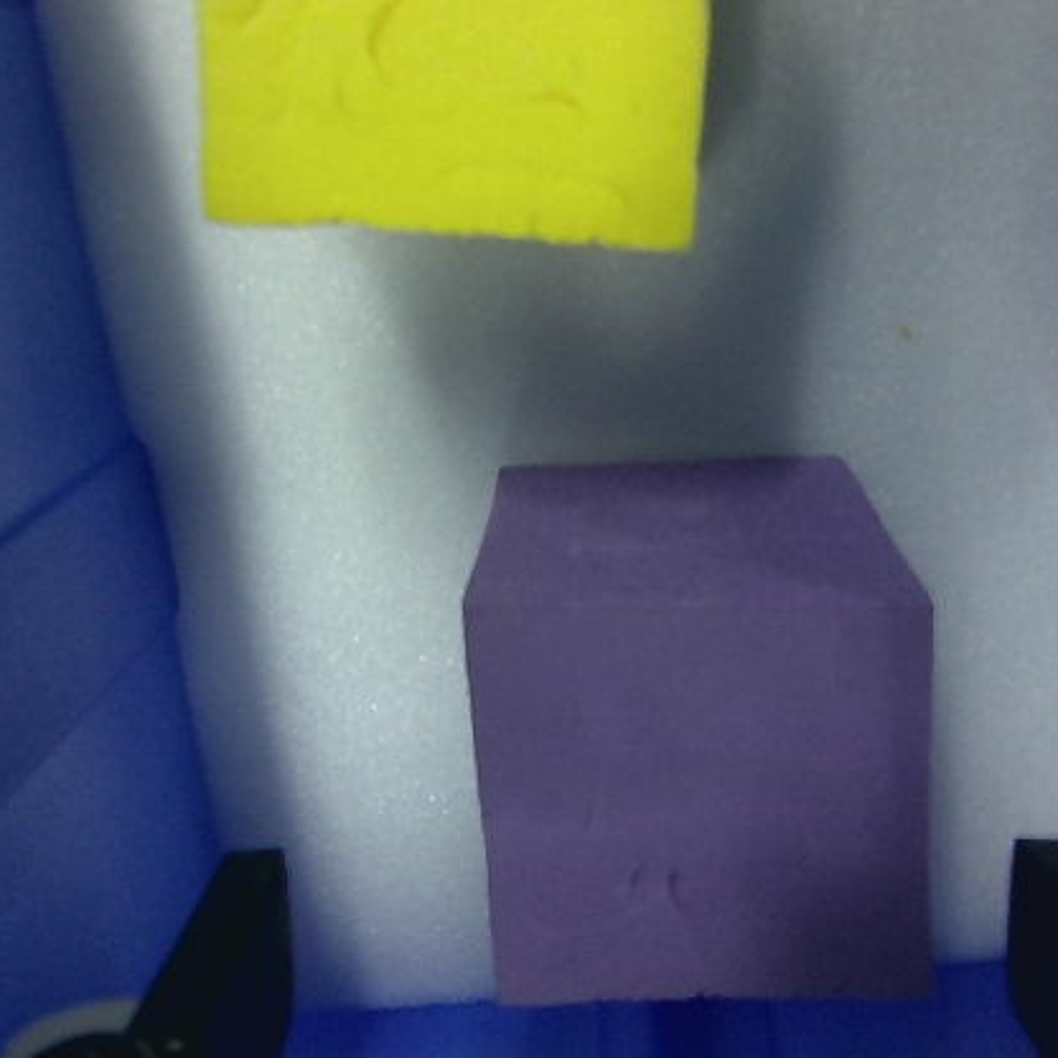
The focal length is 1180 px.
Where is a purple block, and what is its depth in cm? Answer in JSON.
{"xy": [703, 637], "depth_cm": 15.0}
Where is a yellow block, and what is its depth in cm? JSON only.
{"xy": [453, 26], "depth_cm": 13.2}
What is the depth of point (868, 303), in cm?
19.7
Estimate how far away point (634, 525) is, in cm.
17.7
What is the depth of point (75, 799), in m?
0.183
